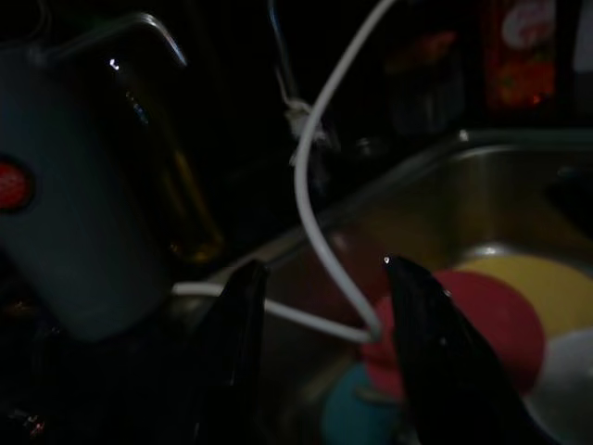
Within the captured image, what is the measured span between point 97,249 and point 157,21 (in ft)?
0.642

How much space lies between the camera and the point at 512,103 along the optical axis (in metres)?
0.588

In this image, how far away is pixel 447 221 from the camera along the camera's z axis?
0.603m

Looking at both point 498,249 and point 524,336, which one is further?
point 498,249

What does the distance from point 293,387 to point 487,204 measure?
1.318 ft

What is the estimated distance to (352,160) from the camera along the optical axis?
1.915ft

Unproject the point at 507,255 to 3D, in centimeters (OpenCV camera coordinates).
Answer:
(33.0, 5.5, 59.4)

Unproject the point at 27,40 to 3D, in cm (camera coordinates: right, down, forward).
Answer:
(-19.7, -13.1, 27.4)

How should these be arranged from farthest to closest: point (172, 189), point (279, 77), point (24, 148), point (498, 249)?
point (498, 249) → point (279, 77) → point (172, 189) → point (24, 148)

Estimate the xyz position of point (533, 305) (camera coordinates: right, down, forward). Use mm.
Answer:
(308, 111, 492)

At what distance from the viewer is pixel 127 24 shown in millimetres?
254

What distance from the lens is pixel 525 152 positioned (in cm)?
53.9

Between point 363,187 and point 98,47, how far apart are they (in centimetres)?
36.5

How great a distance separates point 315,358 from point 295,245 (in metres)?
0.152

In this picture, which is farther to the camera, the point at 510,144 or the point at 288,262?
the point at 510,144

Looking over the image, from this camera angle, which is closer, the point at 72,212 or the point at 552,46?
the point at 72,212

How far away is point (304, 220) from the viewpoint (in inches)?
12.69

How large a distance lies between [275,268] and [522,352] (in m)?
0.293

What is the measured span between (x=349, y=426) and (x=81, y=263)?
1.113 feet

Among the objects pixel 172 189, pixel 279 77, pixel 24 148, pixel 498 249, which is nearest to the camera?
pixel 24 148

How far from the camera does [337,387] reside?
19.13 inches

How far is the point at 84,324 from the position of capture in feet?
1.146

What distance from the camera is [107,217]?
13.15 inches
